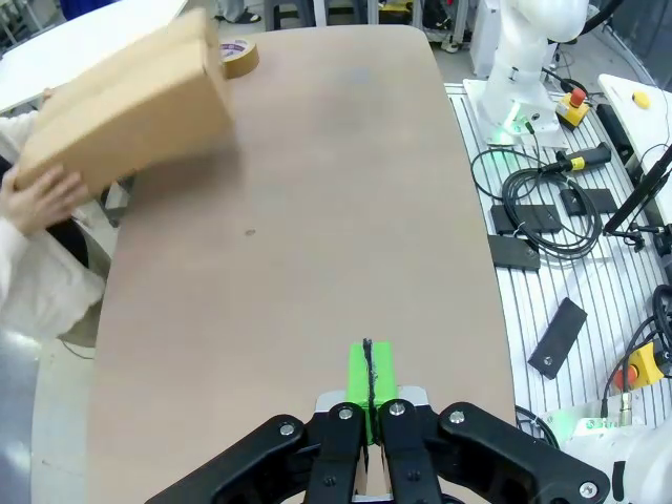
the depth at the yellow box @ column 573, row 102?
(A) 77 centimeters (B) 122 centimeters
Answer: A
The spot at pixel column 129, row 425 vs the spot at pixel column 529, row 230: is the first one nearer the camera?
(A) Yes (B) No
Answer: A
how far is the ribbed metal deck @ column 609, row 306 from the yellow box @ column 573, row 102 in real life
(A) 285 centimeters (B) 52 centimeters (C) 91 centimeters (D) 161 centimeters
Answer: B
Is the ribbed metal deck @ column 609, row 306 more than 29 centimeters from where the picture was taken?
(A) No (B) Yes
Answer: B
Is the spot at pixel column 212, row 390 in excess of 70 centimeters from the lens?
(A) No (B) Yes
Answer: A
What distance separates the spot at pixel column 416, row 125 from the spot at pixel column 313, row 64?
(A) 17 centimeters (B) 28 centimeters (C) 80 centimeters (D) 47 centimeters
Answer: B
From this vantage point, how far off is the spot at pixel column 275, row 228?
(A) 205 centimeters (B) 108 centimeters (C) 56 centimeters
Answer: C
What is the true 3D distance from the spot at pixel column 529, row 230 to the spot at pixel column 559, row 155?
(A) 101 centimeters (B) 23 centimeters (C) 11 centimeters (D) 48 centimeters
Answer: B
